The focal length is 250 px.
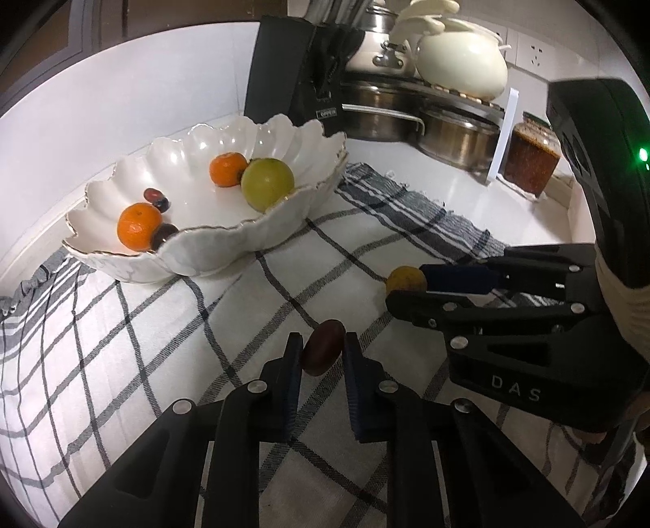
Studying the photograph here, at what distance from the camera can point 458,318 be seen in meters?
0.093

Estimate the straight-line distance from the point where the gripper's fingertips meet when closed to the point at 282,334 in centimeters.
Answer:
3.0

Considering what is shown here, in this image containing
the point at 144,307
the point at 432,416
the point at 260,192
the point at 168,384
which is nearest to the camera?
the point at 432,416

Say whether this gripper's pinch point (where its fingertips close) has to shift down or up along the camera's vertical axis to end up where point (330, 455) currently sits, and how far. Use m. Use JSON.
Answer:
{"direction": "down", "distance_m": 0.054}

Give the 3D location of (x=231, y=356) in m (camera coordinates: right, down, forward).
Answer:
(-0.054, 0.048, 0.137)

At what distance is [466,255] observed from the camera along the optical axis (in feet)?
0.653

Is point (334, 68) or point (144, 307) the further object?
point (334, 68)

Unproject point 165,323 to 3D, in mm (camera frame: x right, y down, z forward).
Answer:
(-111, 33, 149)

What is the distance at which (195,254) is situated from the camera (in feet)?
0.402

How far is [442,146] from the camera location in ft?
1.114

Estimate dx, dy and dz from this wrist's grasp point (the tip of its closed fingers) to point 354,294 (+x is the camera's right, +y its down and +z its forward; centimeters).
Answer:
(2.2, -2.2, 4.0)

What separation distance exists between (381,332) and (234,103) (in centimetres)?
43.7

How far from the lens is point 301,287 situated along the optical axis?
0.570ft

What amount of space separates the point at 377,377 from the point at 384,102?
428mm

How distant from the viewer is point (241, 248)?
5.76 inches

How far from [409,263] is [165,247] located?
0.560 ft

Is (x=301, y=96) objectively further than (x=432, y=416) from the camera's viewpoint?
Yes

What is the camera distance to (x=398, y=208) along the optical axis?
0.246 meters

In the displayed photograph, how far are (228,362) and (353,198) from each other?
20.3cm

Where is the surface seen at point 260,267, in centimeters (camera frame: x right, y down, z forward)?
(-4.7, -0.7, 18.5)

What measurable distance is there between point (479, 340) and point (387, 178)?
25.5cm

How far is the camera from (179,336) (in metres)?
0.144

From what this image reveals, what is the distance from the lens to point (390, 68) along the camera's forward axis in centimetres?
30.2

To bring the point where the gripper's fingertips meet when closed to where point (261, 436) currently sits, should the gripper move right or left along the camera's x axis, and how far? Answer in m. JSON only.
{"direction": "left", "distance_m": 0.019}

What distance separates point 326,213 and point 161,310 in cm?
16.9

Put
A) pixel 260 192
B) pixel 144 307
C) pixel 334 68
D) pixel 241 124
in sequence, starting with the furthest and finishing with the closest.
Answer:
pixel 241 124
pixel 334 68
pixel 260 192
pixel 144 307
